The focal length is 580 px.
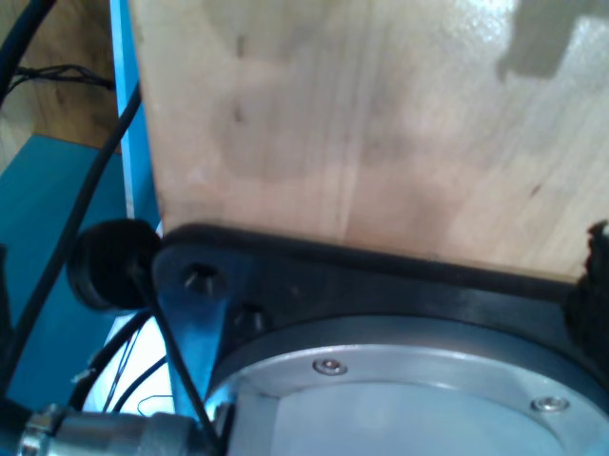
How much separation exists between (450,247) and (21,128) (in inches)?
56.46

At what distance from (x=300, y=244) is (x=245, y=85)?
43mm

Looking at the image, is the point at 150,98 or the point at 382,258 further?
the point at 382,258

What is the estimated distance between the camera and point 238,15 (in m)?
0.101

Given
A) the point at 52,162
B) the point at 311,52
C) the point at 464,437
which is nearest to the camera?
the point at 311,52

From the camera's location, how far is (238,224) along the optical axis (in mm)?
138

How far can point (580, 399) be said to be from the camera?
13.8 centimetres

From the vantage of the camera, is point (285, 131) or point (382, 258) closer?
point (285, 131)

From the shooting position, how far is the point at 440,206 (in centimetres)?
12.5

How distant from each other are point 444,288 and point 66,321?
3.826 ft

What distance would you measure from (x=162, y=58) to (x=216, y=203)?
0.037 metres

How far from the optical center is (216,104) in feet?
0.377

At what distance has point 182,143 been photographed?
12.3 centimetres

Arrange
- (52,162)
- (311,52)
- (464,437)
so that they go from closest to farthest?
1. (311,52)
2. (464,437)
3. (52,162)

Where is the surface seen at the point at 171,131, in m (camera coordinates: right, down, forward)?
(-0.027, -0.021, 0.121)

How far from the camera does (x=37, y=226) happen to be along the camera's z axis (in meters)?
1.342

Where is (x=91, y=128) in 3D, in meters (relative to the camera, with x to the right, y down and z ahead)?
(-0.481, -0.236, 1.333)

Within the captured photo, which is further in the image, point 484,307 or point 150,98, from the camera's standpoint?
point 484,307

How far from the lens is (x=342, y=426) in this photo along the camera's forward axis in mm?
134

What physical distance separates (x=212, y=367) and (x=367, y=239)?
56 mm

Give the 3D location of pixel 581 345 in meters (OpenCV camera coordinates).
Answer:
(0.065, 0.026, 0.136)

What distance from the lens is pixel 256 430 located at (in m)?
0.147
